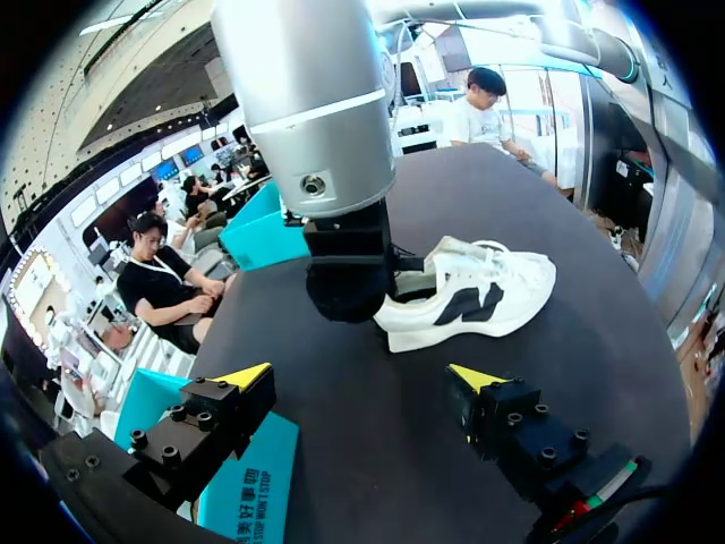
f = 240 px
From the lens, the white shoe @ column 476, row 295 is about 266 millimeters away.
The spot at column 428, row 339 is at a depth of 309 millimeters.
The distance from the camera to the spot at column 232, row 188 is 2594 millimeters.
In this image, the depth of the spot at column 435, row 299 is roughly 270 millimeters.
